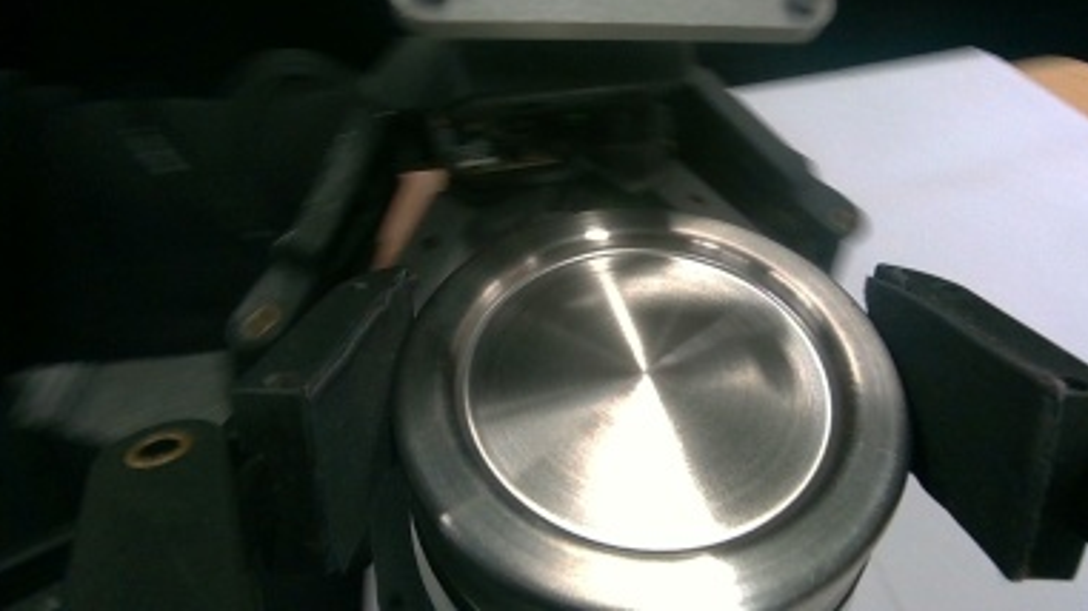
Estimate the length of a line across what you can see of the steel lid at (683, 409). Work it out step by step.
Actual size ~ 6.1 cm
Edge pixels: (398, 409), (900, 409)
Size in the image = 900 - 398 = 502 px
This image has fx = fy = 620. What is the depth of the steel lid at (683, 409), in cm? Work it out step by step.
Depth = focal length * actual size / size in the image = 620 * 6.1 / 502 = 7.5 cm
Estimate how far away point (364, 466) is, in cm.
7.4
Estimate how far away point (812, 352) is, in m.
0.081
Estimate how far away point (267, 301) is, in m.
0.117
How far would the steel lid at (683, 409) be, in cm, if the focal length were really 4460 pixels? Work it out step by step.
Depth = focal length * actual size / size in the image = 4460 * 6.1 / 502 = 54.2 cm
